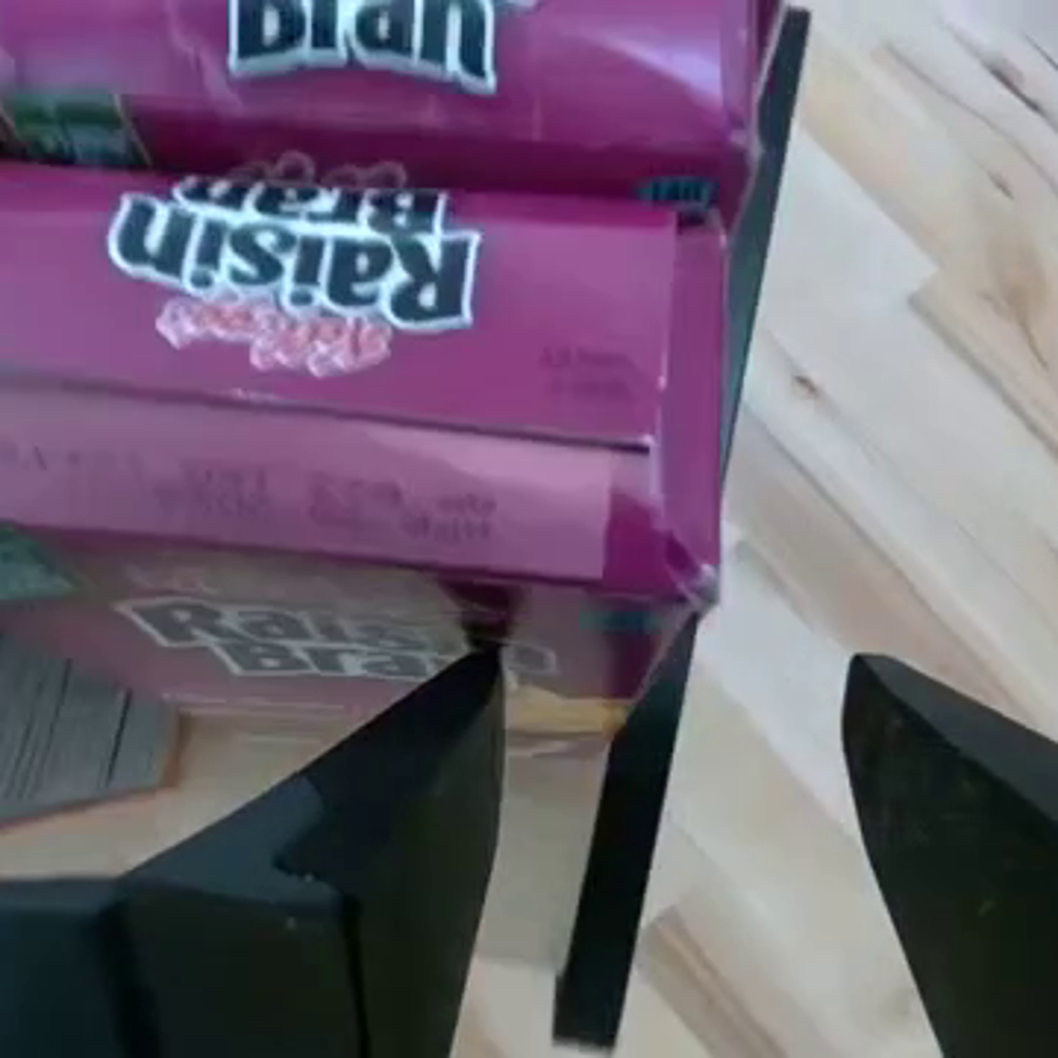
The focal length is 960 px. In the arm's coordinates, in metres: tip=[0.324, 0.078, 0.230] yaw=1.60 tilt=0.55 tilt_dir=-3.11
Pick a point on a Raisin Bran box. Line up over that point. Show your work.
Raisin Bran box: pixel (568, 98)
Going straight down, the gripper lands at: (650, 702)
Gap right in the image ≈ -0.013 m
Gap up in the image ≈ 0.050 m
Image right, in the arm's axes = (cos(yaw), sin(yaw)) = (cos(1.60), sin(1.60)) = (-0.029, 1.000)
Image up, in the arm's axes = (-sin(yaw), cos(yaw)) = (-1.000, -0.029)
Move = gap right × image right + gap up × image up = -0.013 × (-0.029, 1.000) + 0.050 × (-1.000, -0.029) = (-0.050, -0.014) m
Goal = tip + move = (0.324, 0.078) + (-0.050, -0.014) = (0.274, 0.064) m
Length of the move = √((-0.050)² + (-0.014)²) = 0.052 m
Lined up to begin with (within 0.02 m)? 0.052 ≥ 0.02, so no
